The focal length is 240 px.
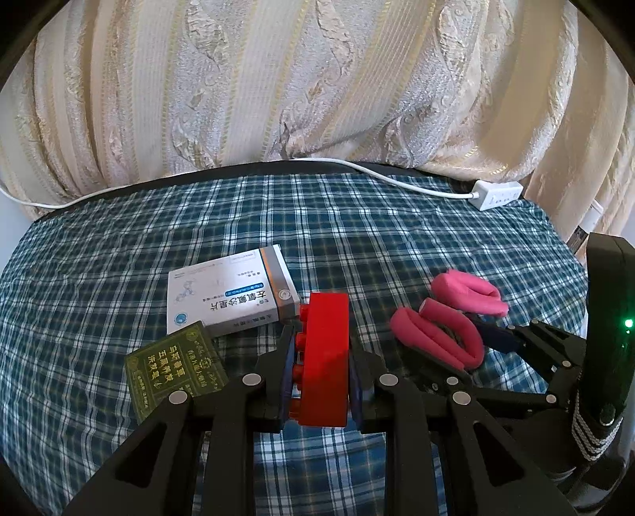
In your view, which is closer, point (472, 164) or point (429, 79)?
point (429, 79)

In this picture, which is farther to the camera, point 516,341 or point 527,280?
point 527,280

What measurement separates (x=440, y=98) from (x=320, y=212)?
0.738ft

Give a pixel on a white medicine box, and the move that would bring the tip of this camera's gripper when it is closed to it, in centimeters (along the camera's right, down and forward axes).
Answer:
(230, 294), offset (-6.4, -1.6, 4.0)

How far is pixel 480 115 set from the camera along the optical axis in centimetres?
31.0

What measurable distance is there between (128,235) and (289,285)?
22.8 centimetres

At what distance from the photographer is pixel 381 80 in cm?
23.9

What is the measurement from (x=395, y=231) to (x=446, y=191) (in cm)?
18.5

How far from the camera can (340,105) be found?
0.286 m

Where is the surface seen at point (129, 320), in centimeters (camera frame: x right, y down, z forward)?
(-16.6, 4.5, 16.5)

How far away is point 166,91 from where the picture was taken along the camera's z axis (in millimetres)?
219

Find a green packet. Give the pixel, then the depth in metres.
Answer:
(175, 365), 0.118 metres

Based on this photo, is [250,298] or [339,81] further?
[339,81]

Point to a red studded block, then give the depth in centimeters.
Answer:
(324, 357), 9.9 centimeters

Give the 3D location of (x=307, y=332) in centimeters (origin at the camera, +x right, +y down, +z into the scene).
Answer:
(-0.5, 2.8, 10.6)

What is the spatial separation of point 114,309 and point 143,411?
12.9 cm

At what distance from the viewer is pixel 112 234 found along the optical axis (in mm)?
235

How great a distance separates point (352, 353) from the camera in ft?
0.316

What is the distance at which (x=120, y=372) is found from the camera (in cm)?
13.2

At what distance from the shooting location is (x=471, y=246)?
0.868 feet
